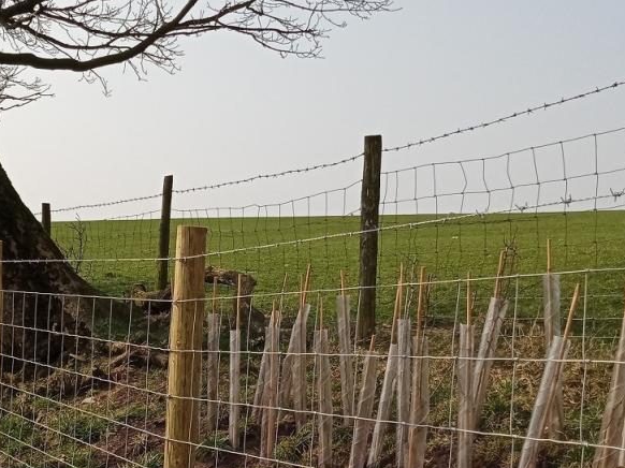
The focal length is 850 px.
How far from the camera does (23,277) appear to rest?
8.09 metres

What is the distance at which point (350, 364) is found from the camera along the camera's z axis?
16.5 ft

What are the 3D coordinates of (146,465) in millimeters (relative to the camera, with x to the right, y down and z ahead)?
(-1005, 1411, 4990)

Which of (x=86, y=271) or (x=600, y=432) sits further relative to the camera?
(x=86, y=271)

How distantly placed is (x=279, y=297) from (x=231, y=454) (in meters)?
1.21

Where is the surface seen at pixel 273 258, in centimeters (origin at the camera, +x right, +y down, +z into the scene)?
(-92, 57, 1962)

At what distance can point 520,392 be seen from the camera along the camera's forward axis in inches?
218

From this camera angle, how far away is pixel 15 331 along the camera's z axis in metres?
7.64

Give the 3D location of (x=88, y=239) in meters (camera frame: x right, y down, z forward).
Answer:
(-6.29, 0.15, 23.31)

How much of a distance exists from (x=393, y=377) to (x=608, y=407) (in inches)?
47.5

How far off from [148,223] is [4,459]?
33091 mm

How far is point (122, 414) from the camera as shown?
21.0 feet

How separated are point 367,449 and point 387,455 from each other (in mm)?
143

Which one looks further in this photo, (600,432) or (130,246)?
(130,246)

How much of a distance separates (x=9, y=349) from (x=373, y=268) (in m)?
3.62

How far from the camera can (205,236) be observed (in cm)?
376

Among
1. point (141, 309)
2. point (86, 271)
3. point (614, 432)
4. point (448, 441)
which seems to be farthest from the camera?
point (86, 271)

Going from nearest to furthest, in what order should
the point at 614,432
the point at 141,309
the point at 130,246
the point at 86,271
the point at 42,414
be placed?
the point at 614,432, the point at 42,414, the point at 141,309, the point at 86,271, the point at 130,246

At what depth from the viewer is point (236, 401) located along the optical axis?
16.4 feet

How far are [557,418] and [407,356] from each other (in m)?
1.09

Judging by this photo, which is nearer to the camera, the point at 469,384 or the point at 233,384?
the point at 469,384

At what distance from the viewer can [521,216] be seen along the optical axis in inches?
224

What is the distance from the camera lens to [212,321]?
5711 millimetres
